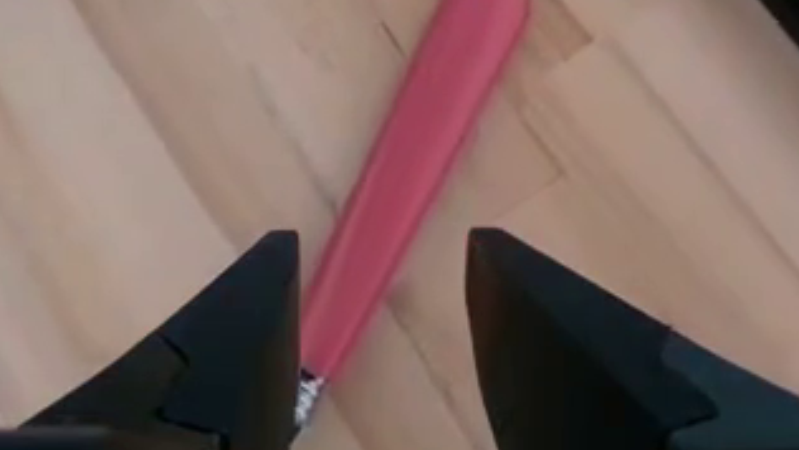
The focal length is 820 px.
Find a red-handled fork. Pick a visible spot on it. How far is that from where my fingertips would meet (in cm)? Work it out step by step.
Where the fingertips would meet: pixel (396, 258), depth ≈ 10.9 cm
Red-handled fork: pixel (413, 175), depth ≈ 16.7 cm
Ahead = object depth − fingertip depth = 16.7 − 10.9 = 5.8 cm
Right of the fingertips ≈ 0.9 cm
Down from the fingertips ≈ -0.7 cm
Straight-line distance = √(ahead² + right² + down²) = √(5.8² + 0.9² + (-0.7)²) = 5.9 cm
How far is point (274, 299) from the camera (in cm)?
8.1
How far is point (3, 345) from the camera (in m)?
0.166
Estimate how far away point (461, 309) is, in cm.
16.8
